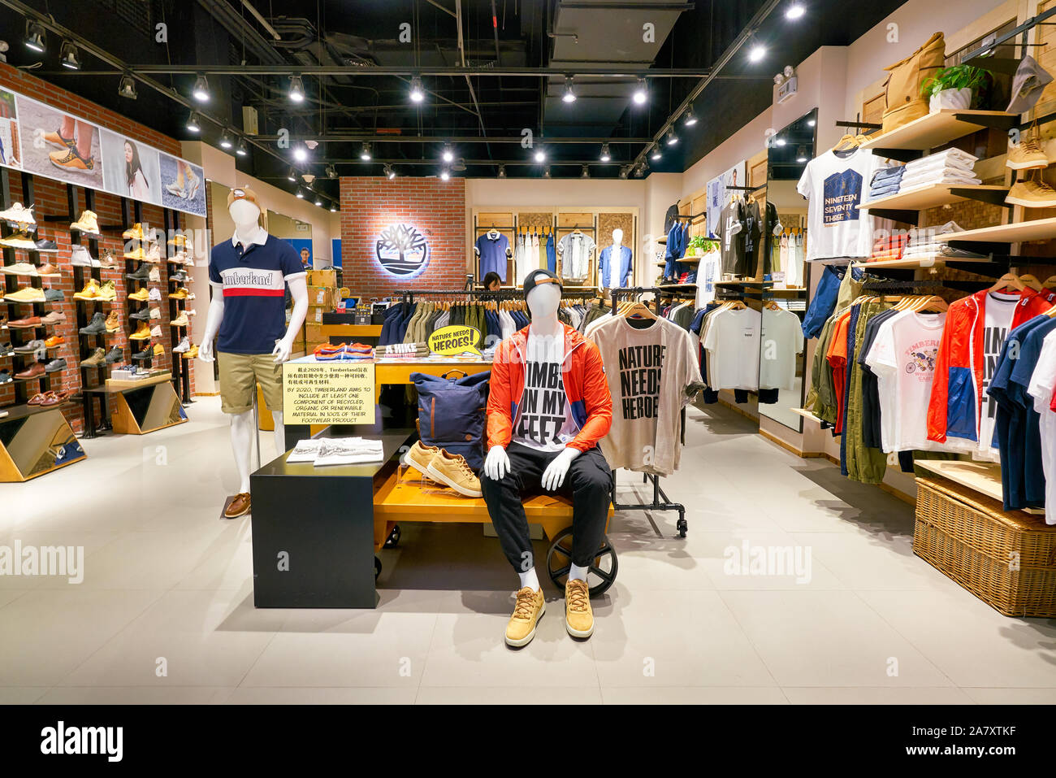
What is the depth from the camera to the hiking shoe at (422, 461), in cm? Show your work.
Opposite edges: (401, 463), (437, 448)
Real size across the view ≈ 18.9 cm
Size in pixels = √((437 - 401)² + (463 - 448)²) = 39 px
Focal length ≈ 610 px
Depth = focal length × real size / size in pixels = 610 × 18.9 / 39 = 295.6 cm
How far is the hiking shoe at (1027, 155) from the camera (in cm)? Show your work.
Opposite edges: (1005, 164), (1049, 161)
Real size across the view ≈ 20.4 cm
Size in pixels = √((1049 - 1005)² + (164 - 161)²) = 44 px
Depth = focal length × real size / size in pixels = 610 × 20.4 / 44 = 282.8 cm
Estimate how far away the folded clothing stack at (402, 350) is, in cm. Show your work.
Opposite edges: (376, 351), (428, 351)
Real size across the view ≈ 30.3 cm
Size in pixels = 428 - 376 = 52 px
Depth = focal length × real size / size in pixels = 610 × 30.3 / 52 = 355.4 cm
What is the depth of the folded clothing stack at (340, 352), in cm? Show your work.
Opposite edges: (313, 352), (374, 351)
Real size across the view ≈ 34.6 cm
Size in pixels = √((374 - 313)² + (352 - 351)²) = 61 px
Depth = focal length × real size / size in pixels = 610 × 34.6 / 61 = 346.0 cm
